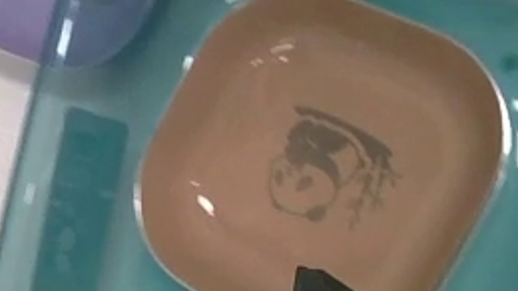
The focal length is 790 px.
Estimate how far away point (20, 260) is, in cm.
35.7
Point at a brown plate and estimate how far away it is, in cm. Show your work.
Pixel: (329, 138)
Edge pixels: (178, 88), (462, 246)
Span in the image = √((462 - 178)² + (246 - 88)²) = 325 px
Real span ≈ 14.1 cm
Depth = focal length × real span / span in the image = 790 × 14.1 / 325 = 34.3 cm
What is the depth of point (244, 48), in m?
0.36
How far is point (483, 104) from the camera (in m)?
0.31
